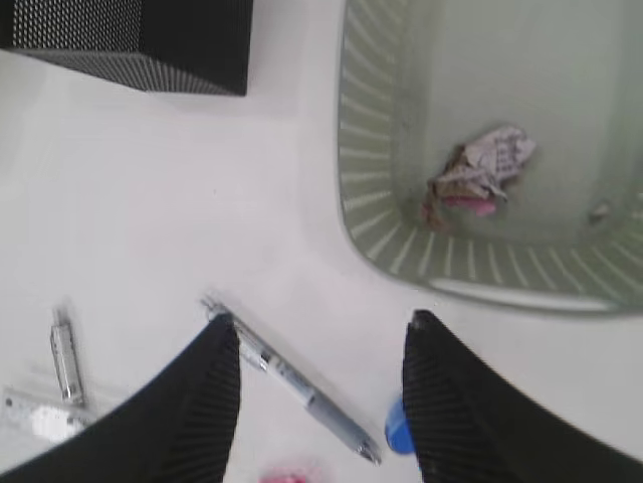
### Which is more close to camera, the surface at [194, 250] or the crumpled paper located at [481, 171]?
the crumpled paper located at [481, 171]

### What depth would a depth sensor at the camera report for the surface at [285, 77]?
29.4 cm

### What's the z-distance of the surface at [585, 230] from the camera?
25.7 cm

